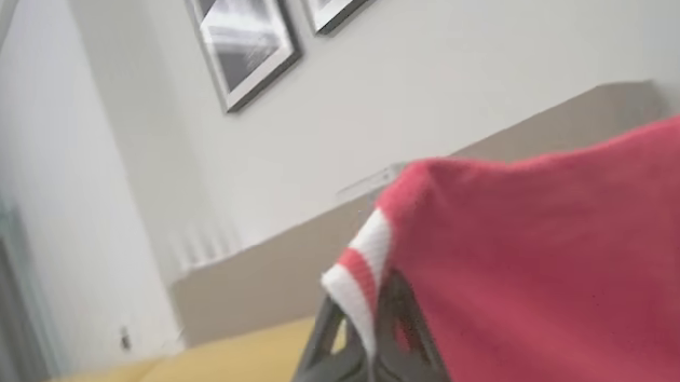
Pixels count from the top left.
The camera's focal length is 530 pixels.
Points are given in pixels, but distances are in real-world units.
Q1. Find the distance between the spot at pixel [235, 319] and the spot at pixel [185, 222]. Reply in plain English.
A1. The actual distance between the spot at pixel [235, 319] and the spot at pixel [185, 222] is close to 0.50 m.

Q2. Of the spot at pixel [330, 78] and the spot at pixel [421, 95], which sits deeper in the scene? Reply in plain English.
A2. Comparing the spot at pixel [330, 78] with the spot at pixel [421, 95], the object at greater depth is the spot at pixel [330, 78].

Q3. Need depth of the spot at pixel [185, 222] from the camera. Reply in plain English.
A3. Along the camera's viewing axis, the spot at pixel [185, 222] is 1.87 m out.

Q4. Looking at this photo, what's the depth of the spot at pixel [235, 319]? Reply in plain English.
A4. Relative to the camera, the spot at pixel [235, 319] sits at a depth of 1.51 m.

